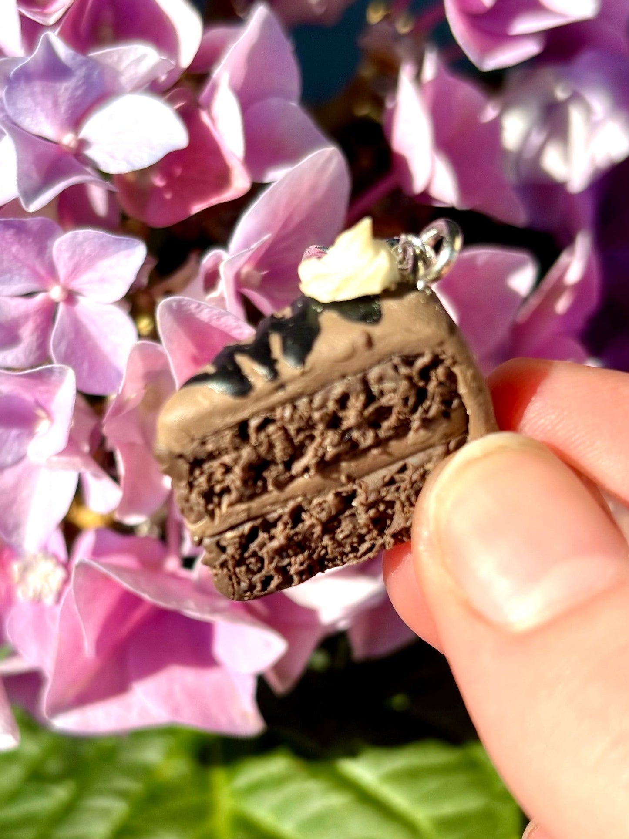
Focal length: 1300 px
### distance camera the purple hydrangea petal @ <140, 431>
Answer in mm.
117

### Measure the silver clasp @ <428, 252> to the purple hydrangea petal @ <140, 431>, straight line. Answer in mm.
30

### Is distance camera to the spot at <34, 253> smaller than 300 millimeters?
yes

### For the log: distance between the spot at <206, 290> and the miniature polymer clay cake @ <324, 420>, in mm?
21

### From this vantage point, how far off is the silver clasp @ <428, 252>, in mm?
113

### how far is it the spot at <15, 121> to the spot at <390, 42>
Answer in mm.
47

### Camera-to-miniature polymer clay cake @ <324, 420> range, in mm?
105

### So how far away from us is the spot at <206, 290> in this picture, in mm?
119

